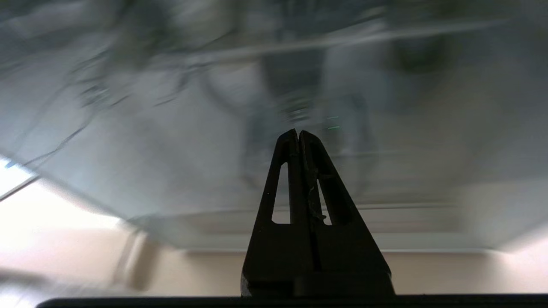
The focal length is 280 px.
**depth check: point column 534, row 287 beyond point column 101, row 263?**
No

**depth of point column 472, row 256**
30.6 centimetres

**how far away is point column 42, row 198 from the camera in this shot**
47.2 centimetres

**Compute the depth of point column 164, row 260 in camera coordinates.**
37.2 centimetres

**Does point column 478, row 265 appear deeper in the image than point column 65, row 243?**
No

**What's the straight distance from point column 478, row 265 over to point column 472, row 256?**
0.9 centimetres

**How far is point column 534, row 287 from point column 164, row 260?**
42.1 centimetres

